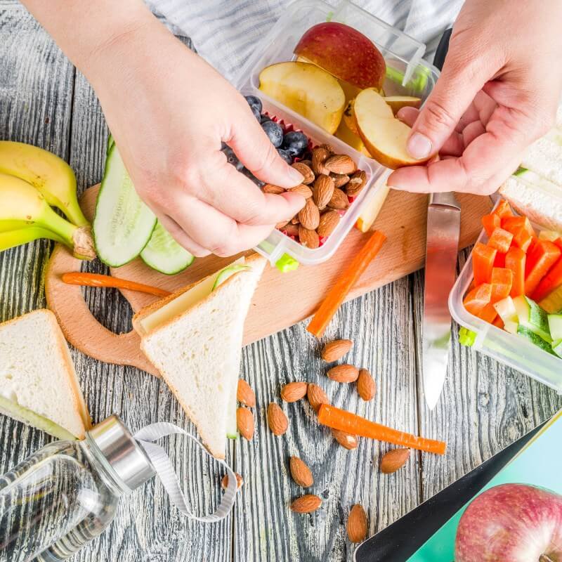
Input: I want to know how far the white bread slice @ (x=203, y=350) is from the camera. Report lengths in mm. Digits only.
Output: 665
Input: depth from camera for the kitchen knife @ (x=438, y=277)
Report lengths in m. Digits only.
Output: 0.701
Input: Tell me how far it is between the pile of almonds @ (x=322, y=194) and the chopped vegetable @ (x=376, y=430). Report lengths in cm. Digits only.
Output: 18.3
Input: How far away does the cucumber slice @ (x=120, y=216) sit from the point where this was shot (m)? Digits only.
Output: 0.669
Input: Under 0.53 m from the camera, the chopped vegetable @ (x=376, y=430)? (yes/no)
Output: No.
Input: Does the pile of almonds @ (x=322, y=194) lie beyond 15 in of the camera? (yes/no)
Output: Yes.
